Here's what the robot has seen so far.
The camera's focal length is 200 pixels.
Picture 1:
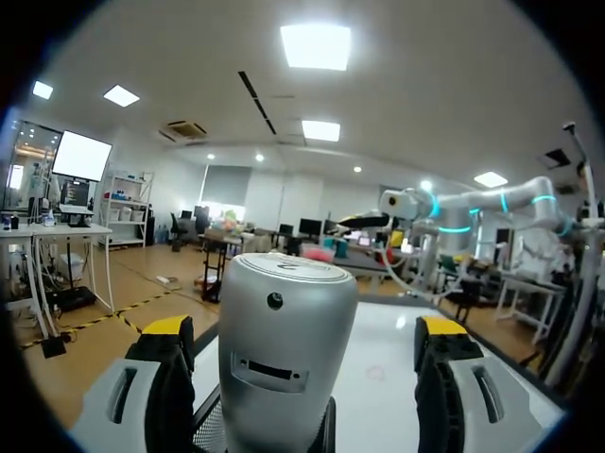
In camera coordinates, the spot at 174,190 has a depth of 426 centimetres.
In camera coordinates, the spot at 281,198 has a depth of 484 centimetres.
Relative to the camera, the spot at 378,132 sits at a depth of 276 centimetres.
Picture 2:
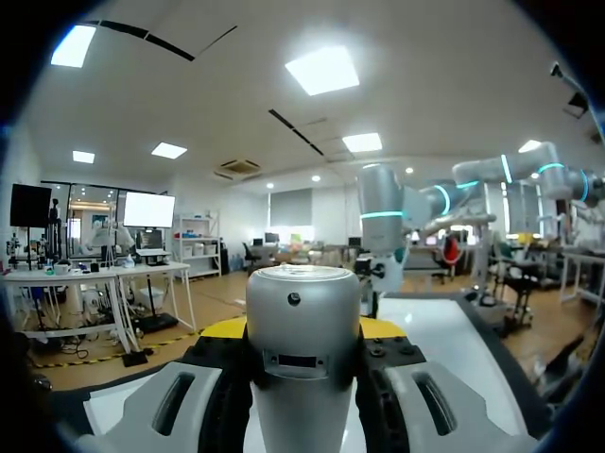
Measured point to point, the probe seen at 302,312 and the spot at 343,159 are 429 centimetres apart.
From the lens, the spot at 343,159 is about 397 centimetres away.
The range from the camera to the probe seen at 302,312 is 7 centimetres.
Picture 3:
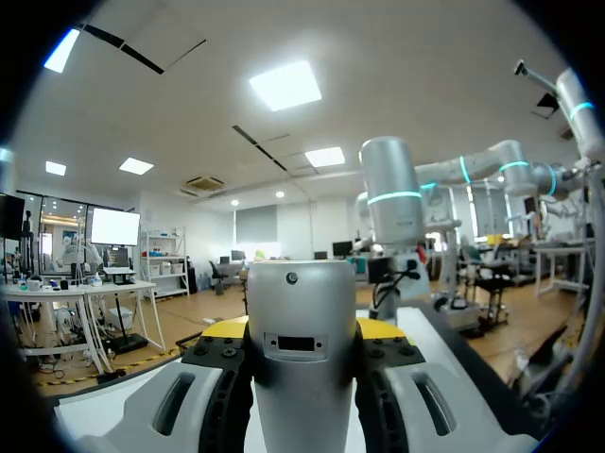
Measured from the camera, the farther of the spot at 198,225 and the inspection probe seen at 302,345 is the spot at 198,225.
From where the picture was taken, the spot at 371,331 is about 8 centimetres away.
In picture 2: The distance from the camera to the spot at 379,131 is 274 centimetres.
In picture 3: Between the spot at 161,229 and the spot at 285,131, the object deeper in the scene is the spot at 161,229.
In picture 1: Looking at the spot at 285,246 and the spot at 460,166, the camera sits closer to the spot at 460,166.
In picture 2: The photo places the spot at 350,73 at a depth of 147 centimetres.
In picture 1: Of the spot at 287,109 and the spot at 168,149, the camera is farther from the spot at 168,149.
